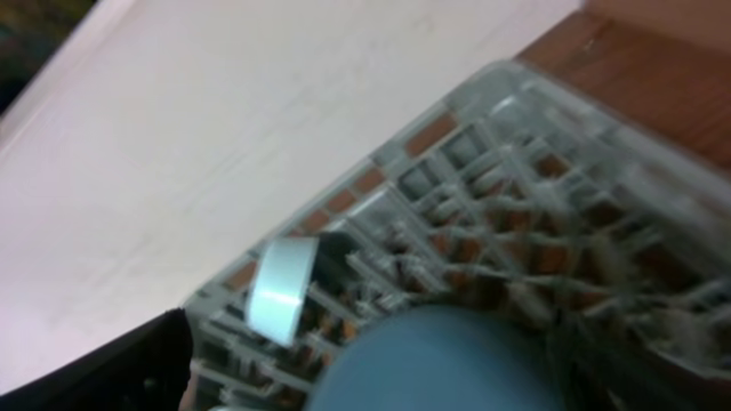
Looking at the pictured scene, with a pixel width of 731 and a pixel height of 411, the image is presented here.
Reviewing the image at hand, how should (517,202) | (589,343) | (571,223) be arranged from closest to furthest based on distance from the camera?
1. (589,343)
2. (571,223)
3. (517,202)

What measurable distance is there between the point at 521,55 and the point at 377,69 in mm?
198

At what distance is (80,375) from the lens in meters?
0.065

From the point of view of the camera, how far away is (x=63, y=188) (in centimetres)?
51.9

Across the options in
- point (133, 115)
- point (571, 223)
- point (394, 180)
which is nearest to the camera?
point (571, 223)

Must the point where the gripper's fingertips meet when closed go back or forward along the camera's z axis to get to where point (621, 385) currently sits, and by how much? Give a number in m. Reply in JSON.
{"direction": "back", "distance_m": 0.027}

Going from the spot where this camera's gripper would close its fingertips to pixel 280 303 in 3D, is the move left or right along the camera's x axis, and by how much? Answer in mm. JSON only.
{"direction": "left", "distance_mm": 76}

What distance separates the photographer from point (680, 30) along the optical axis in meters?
0.352

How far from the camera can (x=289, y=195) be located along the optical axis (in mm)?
587

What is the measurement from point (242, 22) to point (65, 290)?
556 millimetres

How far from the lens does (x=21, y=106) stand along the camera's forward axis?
17.85 inches

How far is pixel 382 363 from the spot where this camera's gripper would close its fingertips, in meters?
0.152

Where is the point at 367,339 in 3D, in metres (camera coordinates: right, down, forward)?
(0.003, 0.094, 0.256)

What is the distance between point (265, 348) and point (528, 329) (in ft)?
1.034

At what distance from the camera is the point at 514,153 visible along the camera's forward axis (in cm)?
37.4

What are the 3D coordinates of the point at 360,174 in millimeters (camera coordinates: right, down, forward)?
(-2, -32, 404)

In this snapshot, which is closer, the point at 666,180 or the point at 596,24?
the point at 666,180

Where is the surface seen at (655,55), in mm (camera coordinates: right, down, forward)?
(291, -147, 364)

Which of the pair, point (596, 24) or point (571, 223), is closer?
point (571, 223)

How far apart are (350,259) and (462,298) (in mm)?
140

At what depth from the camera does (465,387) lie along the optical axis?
193mm

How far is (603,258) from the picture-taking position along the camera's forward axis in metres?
0.270

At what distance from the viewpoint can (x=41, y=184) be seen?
51.1cm

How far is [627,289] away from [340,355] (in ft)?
0.665

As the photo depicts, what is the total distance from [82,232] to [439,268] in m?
0.547

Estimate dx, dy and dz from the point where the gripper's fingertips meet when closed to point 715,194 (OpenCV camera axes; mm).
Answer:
(185, -40, 98)
